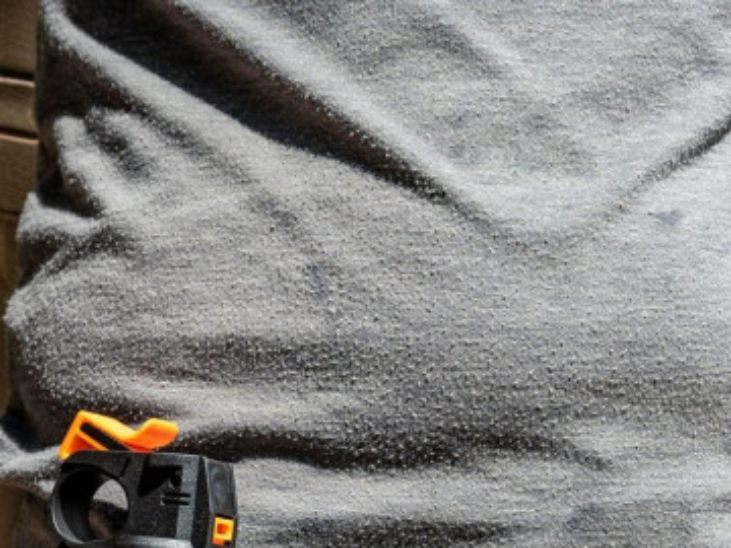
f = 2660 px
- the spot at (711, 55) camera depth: 0.972 m
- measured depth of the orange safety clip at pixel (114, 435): 0.969 m
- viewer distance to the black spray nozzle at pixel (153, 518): 0.961 m
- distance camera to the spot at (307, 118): 0.977 m
